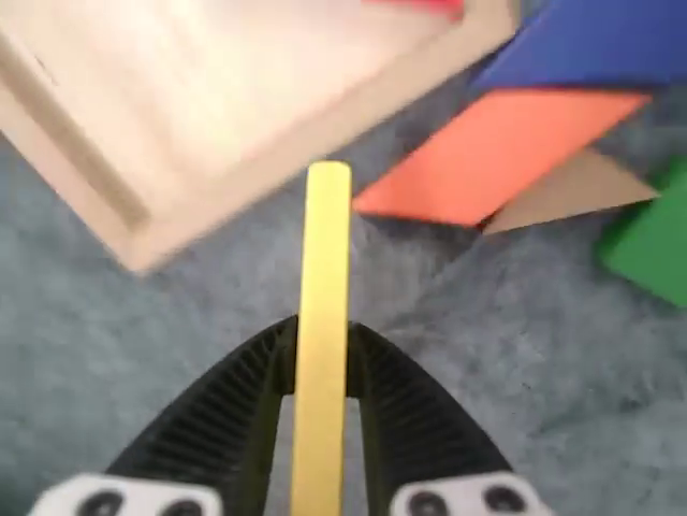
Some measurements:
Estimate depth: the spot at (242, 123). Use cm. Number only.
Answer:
12.8
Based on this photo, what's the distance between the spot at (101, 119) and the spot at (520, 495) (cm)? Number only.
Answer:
12.3
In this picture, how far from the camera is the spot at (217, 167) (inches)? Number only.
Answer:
5.2
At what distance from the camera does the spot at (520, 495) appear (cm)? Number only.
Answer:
7.5
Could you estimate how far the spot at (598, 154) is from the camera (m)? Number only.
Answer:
0.129
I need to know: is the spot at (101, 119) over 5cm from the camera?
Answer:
Yep
